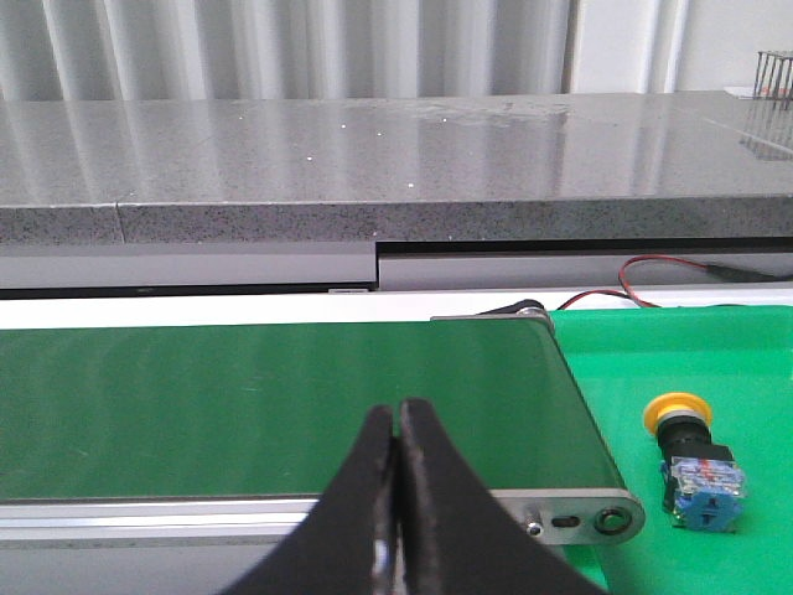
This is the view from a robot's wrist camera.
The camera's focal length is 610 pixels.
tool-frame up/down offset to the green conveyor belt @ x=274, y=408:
Down: 10.3cm.
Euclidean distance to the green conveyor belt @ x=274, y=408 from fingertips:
21.6cm.
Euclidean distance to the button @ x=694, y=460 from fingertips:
27.0cm.
